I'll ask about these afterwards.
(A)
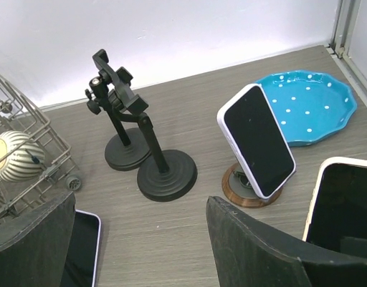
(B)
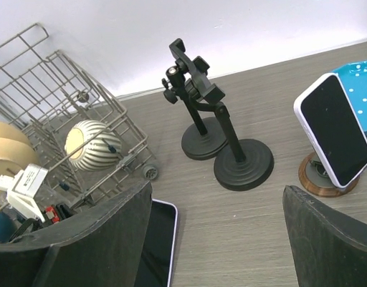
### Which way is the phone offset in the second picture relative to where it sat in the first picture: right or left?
Right

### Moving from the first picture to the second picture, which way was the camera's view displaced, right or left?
Left

